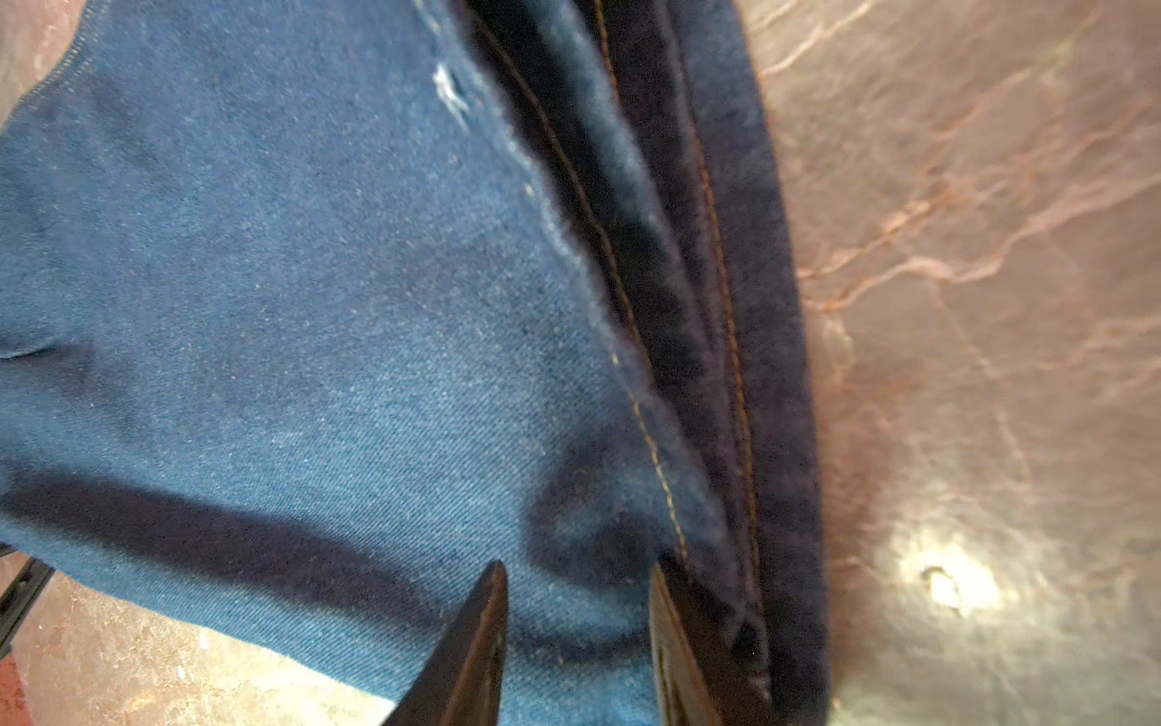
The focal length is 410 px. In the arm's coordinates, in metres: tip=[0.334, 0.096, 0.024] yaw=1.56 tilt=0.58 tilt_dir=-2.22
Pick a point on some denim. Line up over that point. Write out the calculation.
Denim: at (401, 298)
Where the gripper would land: (582, 567)
Gap right in the picture ≈ -0.043 m
Gap up in the picture ≈ 0.062 m
Picture right, in the arm's axes = (cos(yaw), sin(yaw)) = (cos(1.56), sin(1.56)) = (0.011, 1.000)
Picture up, in the arm's axes = (-sin(yaw), cos(yaw)) = (-1.000, 0.011)
Move = gap right * picture right + gap up * picture up = -0.043 * (0.011, 1.000) + 0.062 * (-1.000, 0.011) = (-0.062, -0.042) m
New position = tip + move = (0.334, 0.096) + (-0.062, -0.042) = (0.272, 0.054) m
Length of the move = sqrt((-0.062)^2 + (-0.042)^2) = 0.075 m
Lined up already (within 0.02 m)? 0.075 >= 0.02, so no
